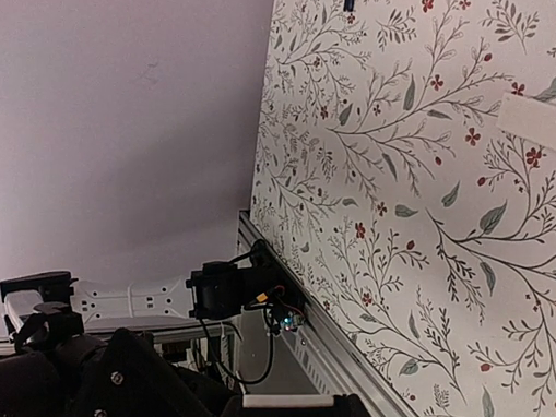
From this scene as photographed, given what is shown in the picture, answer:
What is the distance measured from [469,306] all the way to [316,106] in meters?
0.326

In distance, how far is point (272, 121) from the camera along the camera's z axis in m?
0.626

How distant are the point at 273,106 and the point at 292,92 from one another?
7.2 centimetres

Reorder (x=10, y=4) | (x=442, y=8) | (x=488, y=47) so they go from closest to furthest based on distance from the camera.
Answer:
(x=488, y=47) < (x=442, y=8) < (x=10, y=4)

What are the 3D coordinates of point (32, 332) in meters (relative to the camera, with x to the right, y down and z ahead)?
(-0.211, 0.103, 0.259)

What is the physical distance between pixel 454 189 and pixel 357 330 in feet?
0.699

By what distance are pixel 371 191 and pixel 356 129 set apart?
0.074m

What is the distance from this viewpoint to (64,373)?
0.231 metres

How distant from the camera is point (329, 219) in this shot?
0.469 metres

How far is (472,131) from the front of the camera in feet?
0.856

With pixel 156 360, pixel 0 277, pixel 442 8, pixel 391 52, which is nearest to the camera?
pixel 156 360

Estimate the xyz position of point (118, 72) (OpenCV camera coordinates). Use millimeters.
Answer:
(-286, -244, 599)

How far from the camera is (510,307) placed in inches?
9.07

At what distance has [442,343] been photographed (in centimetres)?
29.3

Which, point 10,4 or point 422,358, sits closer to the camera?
point 422,358

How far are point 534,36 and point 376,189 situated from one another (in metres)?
0.221

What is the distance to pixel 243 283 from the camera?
22.81 inches

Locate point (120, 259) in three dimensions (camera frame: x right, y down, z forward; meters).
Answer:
(-0.329, 0.104, 0.729)

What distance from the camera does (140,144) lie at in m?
0.664

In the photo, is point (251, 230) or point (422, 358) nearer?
point (422, 358)

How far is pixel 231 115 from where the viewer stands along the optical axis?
0.707 meters

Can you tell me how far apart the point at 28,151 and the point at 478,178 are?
70.2 cm

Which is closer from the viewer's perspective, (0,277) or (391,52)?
(391,52)
